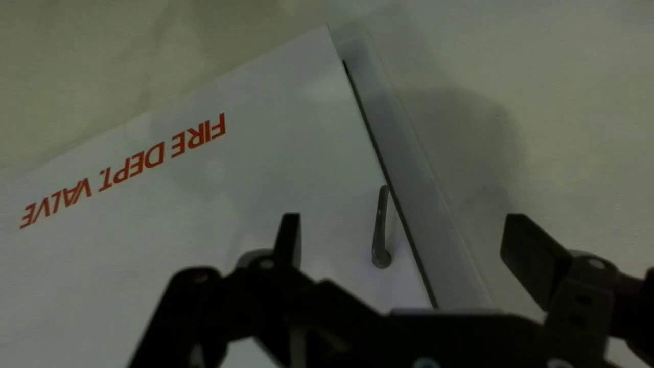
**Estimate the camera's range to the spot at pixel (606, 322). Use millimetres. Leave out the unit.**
84

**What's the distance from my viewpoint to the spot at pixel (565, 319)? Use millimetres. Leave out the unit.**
85

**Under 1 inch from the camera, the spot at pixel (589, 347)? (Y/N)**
N

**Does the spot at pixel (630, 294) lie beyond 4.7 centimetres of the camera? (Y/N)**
Y

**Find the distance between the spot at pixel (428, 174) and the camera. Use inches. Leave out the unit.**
17.6

